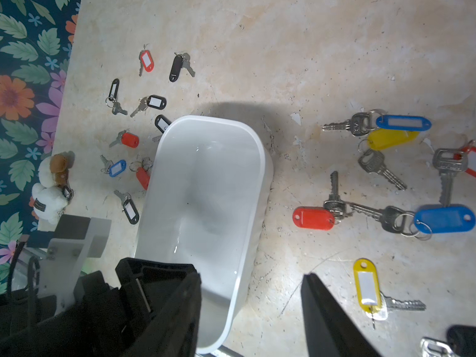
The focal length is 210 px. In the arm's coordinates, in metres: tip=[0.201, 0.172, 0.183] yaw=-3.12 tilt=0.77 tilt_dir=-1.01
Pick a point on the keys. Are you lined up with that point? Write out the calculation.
Keys: pixel (313, 218)
Going straight down, the gripper lands at: (308, 237)
Error right in the picture ≈ 0.007 m
Error up in the picture ≈ 0.022 m
Picture right, in the arm's axes = (cos(yaw), sin(yaw)) = (cos(-3.12), sin(-3.12)) = (-1.000, -0.022)
Picture up, in the arm's axes = (-sin(yaw), cos(yaw)) = (0.022, -1.000)
Move = error right × picture right + error up × picture up = 0.007 × (-1.000, -0.022) + 0.022 × (0.022, -1.000) = (-0.007, -0.022) m
New position = tip + move = (0.201, 0.172) + (-0.007, -0.022) = (0.194, 0.150) m
Length of the move = √((-0.007)² + (-0.022)²) = 0.023 m
Lined up (within 0.02 m)? 0.023 ≥ 0.02, so no
